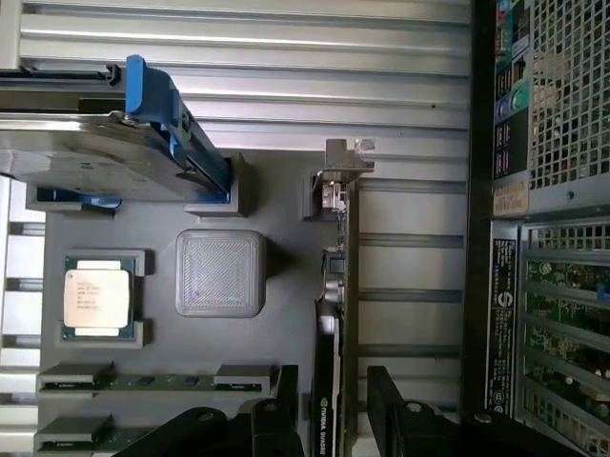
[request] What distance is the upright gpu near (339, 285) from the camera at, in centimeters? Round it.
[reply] Around 19 cm.
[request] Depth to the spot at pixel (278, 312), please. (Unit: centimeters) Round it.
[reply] I'd estimate 26 cm.
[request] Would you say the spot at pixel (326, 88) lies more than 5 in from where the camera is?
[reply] Yes
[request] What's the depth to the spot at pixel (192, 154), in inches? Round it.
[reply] Roughly 6 in.
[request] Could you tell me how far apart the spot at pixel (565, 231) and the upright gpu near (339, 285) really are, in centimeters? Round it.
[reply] About 13 cm.
